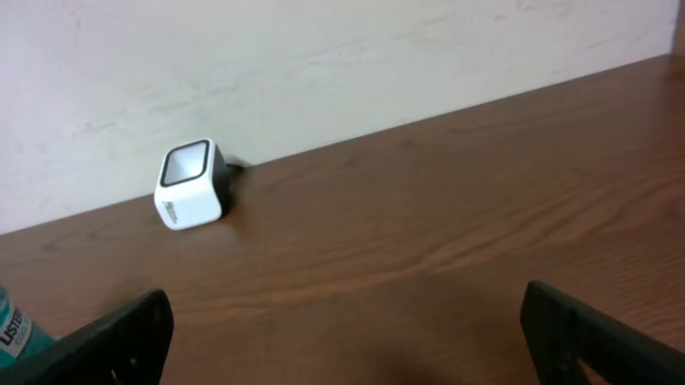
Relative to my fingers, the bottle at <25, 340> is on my left.
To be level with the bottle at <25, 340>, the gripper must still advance 128 mm.
